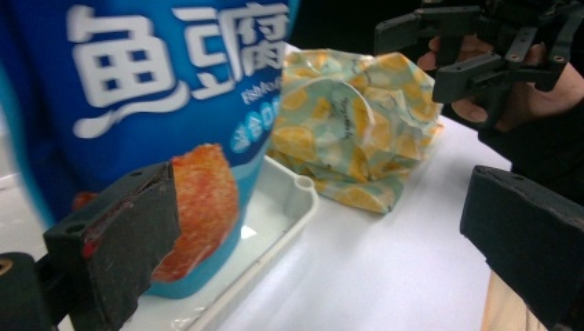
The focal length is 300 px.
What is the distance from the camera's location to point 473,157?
41.5cm

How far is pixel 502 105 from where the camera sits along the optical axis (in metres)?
0.249

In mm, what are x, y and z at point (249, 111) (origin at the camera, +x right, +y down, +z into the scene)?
(-22, -29, 160)

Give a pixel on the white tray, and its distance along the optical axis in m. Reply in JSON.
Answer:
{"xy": [292, 200], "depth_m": 0.247}

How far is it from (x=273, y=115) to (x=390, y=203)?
148mm

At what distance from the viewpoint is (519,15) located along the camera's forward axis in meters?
0.213

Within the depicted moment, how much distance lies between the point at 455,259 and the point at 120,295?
275 mm

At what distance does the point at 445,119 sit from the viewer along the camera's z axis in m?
0.499

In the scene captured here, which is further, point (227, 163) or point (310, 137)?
point (310, 137)

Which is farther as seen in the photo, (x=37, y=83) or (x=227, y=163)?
(x=227, y=163)

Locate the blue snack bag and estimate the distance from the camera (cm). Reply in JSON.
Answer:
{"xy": [165, 88], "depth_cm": 11.8}

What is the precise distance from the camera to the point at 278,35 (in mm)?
160

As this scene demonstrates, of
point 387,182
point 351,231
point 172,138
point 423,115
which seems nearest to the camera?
point 172,138

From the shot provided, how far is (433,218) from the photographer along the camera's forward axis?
29.8 cm

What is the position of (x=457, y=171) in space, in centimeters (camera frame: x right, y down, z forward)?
(21.3, 0.8, 37.9)

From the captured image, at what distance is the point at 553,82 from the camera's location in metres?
0.185

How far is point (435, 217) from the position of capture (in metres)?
0.301

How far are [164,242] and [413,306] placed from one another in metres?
0.205

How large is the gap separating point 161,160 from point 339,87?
15.3 centimetres
